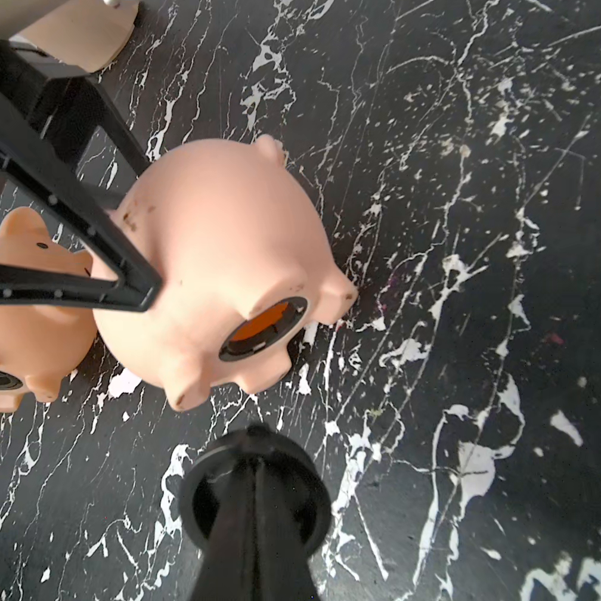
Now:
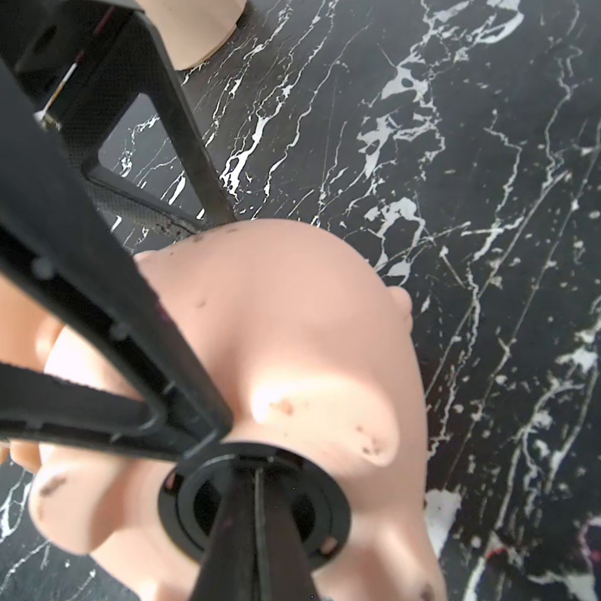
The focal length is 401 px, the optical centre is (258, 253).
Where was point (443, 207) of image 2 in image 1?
[298, 140]
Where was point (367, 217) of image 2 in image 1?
hidden
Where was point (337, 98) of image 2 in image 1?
[222, 76]
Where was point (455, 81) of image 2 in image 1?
[298, 50]
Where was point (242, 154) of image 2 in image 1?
[159, 133]
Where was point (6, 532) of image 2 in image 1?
[31, 464]
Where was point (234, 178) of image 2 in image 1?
[156, 153]
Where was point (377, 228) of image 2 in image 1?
hidden
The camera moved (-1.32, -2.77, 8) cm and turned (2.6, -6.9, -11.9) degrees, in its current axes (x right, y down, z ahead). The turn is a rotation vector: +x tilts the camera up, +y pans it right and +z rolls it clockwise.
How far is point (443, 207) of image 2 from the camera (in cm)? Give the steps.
In image 1: (298, 140)
Lens distortion: small, but non-square pixels can throw off triangulation
Estimated depth ≈ 17.9 cm
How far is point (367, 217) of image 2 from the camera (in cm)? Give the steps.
In image 1: hidden, so can't triangulate
Estimated depth ≈ 20.0 cm
